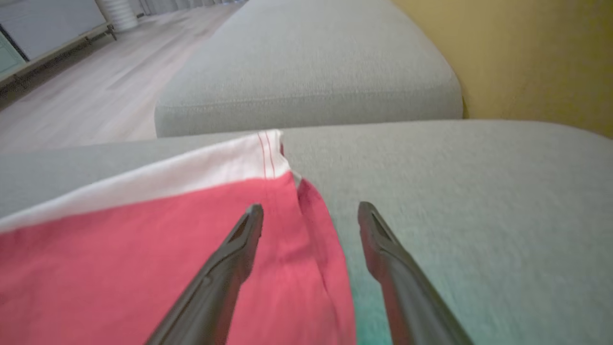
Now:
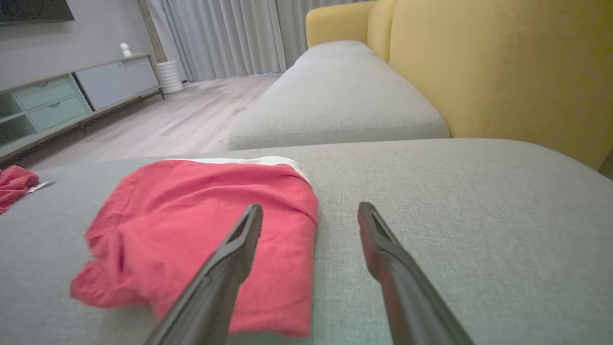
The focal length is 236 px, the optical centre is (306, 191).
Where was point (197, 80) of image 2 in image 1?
[155, 13]
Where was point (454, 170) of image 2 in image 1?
[496, 219]
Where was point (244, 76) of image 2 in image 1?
[210, 6]
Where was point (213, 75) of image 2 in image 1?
[174, 6]
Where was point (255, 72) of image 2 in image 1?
[223, 0]
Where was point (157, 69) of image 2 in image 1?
[103, 2]
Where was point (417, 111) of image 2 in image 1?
[420, 66]
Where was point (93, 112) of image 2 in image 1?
[26, 62]
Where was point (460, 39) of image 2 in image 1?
out of view
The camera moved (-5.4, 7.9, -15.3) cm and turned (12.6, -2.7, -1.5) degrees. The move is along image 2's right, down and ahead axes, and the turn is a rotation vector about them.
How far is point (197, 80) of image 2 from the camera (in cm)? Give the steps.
Same point in image 1: (155, 13)
Lens distortion: too large to triangulate
Depth ≈ 356.9 cm
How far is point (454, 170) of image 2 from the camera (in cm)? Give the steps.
Same point in image 1: (496, 219)
Lens distortion: small
Corrected for the turn = (496, 219) rotated by (-12.6, 2.7, 1.5) degrees = (525, 282)
Disparity in y = 282 - 170 = 112 px
Pixels from centre = 282 - 191 = 91 px
Depth = (focal length · move down - pixels from centre · move ahead) / disparity = (236 · 7.9 - 91 · (-15.3)) / 112 = (1864.4 - (-1392.3)) / 112 = 3256.7 / 112 = 29.1 cm
